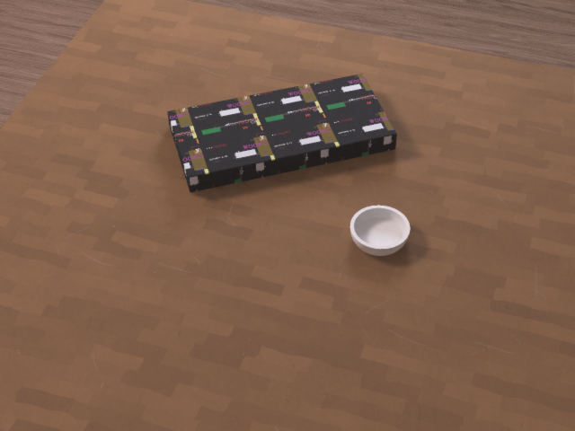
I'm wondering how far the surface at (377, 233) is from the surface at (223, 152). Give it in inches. roughly 7.1 inches
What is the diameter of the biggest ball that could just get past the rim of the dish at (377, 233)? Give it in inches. roughly 1.9 inches
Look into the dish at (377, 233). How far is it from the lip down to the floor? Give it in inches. roughly 0.4 inches
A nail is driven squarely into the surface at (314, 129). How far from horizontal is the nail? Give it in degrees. roughly 90 deg
